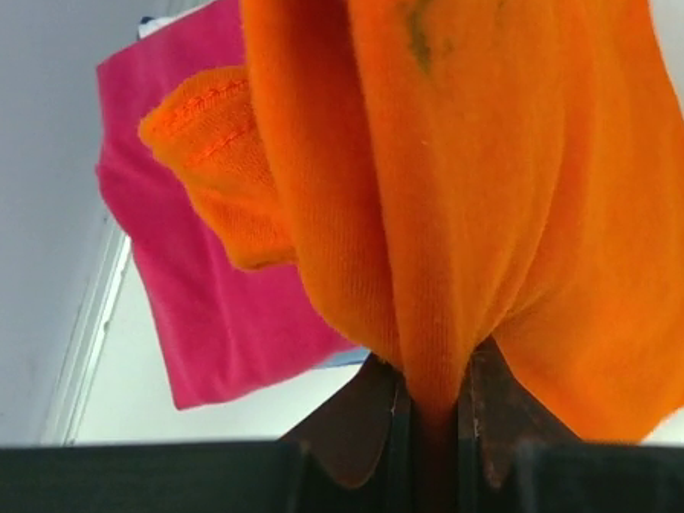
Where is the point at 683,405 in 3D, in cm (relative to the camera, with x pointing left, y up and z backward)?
(-16.0, -7.0, -28.9)

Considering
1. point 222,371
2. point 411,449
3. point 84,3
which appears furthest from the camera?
point 84,3

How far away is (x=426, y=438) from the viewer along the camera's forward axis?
9.8 centimetres

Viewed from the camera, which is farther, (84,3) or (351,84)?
(84,3)

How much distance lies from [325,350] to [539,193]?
194 mm

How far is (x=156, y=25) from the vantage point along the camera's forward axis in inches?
14.70

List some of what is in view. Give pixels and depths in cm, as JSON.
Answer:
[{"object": "orange t-shirt", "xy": [516, 194], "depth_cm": 11.9}]

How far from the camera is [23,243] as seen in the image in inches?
19.83

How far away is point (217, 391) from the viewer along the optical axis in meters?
0.333

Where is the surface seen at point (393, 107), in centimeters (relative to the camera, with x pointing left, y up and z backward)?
(-0.8, 2.3, -10.1)

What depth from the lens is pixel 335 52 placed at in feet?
0.369

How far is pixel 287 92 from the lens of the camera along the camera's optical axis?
111mm

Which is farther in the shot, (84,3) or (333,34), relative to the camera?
(84,3)

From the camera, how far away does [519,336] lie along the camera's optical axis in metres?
0.159

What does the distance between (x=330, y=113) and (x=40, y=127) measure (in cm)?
43.0

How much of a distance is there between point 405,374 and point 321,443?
2.4cm

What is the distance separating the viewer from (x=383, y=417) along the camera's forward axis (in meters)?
0.090

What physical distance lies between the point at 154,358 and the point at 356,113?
0.395 metres
